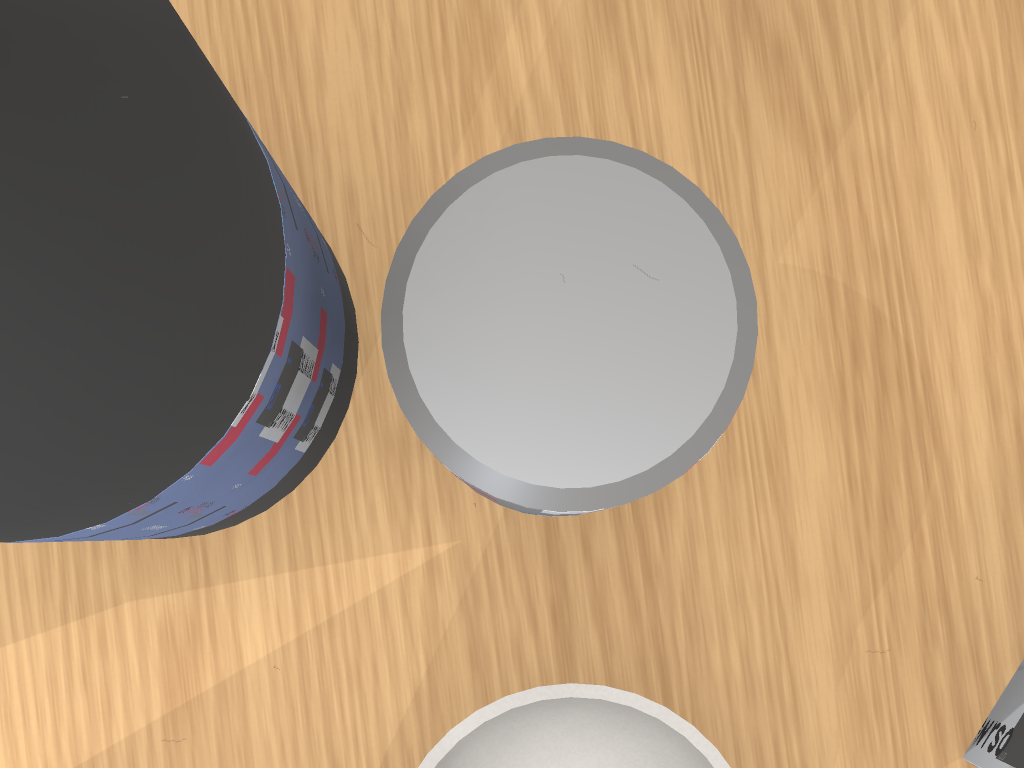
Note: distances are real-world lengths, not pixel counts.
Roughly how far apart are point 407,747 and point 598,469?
0.141m

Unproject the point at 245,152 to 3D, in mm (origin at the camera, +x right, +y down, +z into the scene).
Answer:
(-37, -32, 293)

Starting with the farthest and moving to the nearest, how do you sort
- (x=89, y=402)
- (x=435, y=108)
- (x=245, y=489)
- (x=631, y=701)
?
1. (x=435, y=108)
2. (x=631, y=701)
3. (x=245, y=489)
4. (x=89, y=402)

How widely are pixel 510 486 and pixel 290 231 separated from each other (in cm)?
5.9

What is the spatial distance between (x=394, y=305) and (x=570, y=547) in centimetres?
13.2

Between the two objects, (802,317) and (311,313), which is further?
(802,317)

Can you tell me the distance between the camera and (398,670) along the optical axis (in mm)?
482

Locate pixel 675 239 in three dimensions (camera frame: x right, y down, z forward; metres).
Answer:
(0.028, -0.025, 0.366)

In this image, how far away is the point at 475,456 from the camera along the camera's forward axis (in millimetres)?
363

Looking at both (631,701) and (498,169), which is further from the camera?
(631,701)

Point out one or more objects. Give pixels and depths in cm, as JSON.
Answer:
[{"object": "can", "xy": [569, 325], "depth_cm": 36.5}]

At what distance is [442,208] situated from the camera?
1.204 feet

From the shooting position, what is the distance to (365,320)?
488 mm

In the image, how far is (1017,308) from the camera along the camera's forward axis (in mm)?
487

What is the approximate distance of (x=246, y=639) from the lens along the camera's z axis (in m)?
0.483

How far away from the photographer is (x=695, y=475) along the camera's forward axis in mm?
485

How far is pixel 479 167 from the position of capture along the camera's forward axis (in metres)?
0.369
